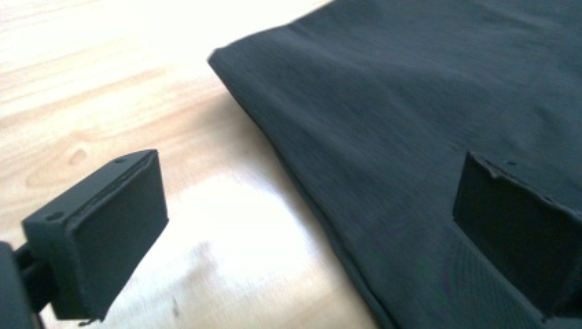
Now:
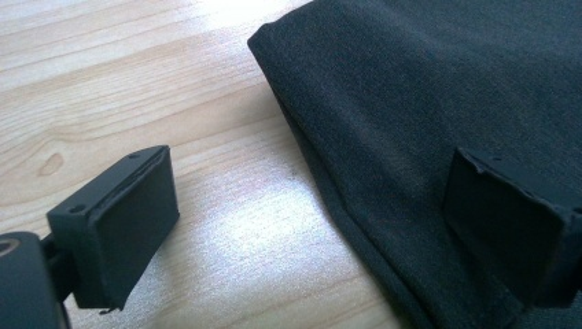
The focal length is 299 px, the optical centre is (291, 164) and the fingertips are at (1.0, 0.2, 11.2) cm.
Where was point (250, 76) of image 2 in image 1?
[214, 89]
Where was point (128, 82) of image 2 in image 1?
[125, 98]
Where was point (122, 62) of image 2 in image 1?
[120, 83]
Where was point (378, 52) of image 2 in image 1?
[303, 66]
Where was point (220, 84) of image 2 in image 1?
[193, 96]
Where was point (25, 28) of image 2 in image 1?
[43, 60]
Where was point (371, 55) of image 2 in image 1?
[298, 68]
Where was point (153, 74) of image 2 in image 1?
[143, 91]
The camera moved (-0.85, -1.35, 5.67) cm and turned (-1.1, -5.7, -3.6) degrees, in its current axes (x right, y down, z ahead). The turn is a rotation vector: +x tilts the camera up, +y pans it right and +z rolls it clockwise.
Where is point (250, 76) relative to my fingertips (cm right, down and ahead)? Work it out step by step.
Match in image 1: (214, 89)
Lens distortion: small
With the camera's turn undone = (214, 89) rotated by (1.1, 5.7, 3.6) degrees = (250, 81)
Disparity in y = 81 - 76 = 5 px, too small to triangulate
Depth: about 12.6 cm
Right of the camera = (x - centre x) * depth / focal length = (250 - 291) * 12.6 / 299 = -1.7 cm
Down from the camera = (y - centre y) * depth / focal length = (76 - 164) * 12.6 / 299 = -3.7 cm
From the fingertips = (right, down, depth) - fingertips = (-1.7, -3.7, 12.6) - (1.0, 0.2, 11.2) = (-2.7, -3.9, 1.4) cm
Between the fingers? no
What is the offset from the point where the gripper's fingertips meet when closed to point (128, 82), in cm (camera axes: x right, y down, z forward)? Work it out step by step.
Match in image 1: (125, 98)
Lens distortion: small
With the camera's turn undone = (125, 98) rotated by (1.1, 5.7, 3.6) degrees = (166, 86)
Disparity in x = 166 - 128 = 38 px
Pixels from centre = 166 - 291 = -125 px
Depth = (focal length * move right - pixels from centre * move ahead) / disparity = (299 * (-0.85) - (-125) * 5.67) / 38 = (-254.15 - (-708.75)) / 38 = 454.6 / 38 = 12.0 cm
Right of the camera = (x - centre x) * depth / focal length = (128 - 291) * 12.0 / 299 = -6.5 cm
Down from the camera = (y - centre y) * depth / focal length = (82 - 164) * 12.0 / 299 = -3.3 cm
From the fingertips = (right, down, depth) - fingertips = (-6.5, -3.3, 12.0) - (1.0, 0.2, 11.2) = (-7.5, -3.5, 0.8) cm
Between the fingers? no
